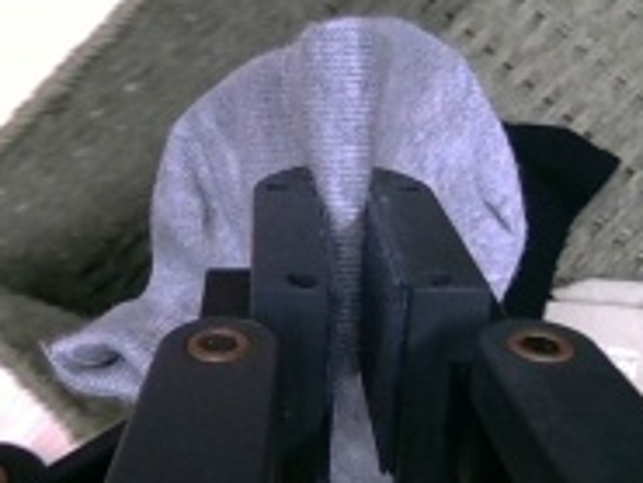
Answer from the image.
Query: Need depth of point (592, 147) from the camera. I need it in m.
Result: Approximately 0.280m
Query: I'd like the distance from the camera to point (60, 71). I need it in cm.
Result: Approximately 19.4cm
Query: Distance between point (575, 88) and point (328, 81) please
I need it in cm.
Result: Approximately 22.8cm
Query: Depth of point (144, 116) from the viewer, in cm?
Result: Approximately 24.8cm
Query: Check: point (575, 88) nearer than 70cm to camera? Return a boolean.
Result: True
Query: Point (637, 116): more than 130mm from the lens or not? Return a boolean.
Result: True
